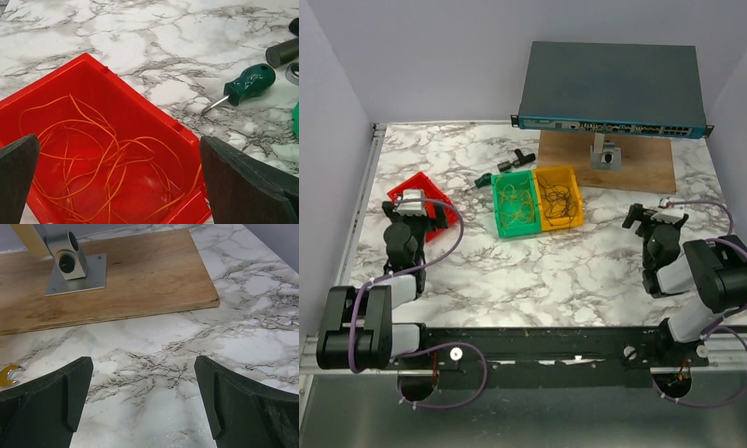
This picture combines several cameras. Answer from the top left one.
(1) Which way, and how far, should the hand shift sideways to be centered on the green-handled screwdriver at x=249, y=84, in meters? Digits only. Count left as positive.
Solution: -0.137
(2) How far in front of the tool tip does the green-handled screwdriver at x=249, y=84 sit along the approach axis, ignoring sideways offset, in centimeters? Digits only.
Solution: 13.9
